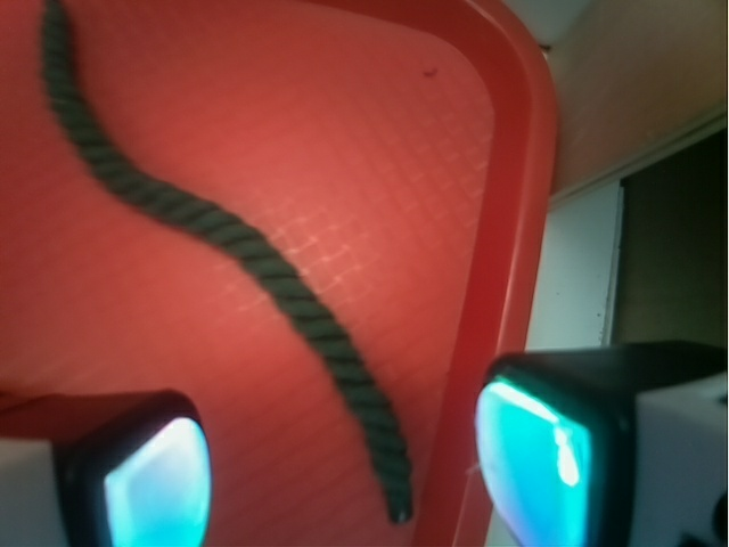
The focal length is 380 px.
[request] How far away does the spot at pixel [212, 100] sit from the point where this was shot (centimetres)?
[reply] 14.7cm
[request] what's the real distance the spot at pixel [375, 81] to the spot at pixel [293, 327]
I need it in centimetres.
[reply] 10.8cm
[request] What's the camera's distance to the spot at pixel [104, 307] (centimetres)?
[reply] 13.2cm
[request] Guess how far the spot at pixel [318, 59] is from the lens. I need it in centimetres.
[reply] 15.4cm
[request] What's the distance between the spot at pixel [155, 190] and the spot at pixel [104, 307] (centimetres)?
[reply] 4.6cm
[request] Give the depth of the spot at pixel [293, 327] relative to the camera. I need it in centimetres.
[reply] 13.9cm
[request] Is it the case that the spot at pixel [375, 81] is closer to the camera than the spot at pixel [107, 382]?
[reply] No
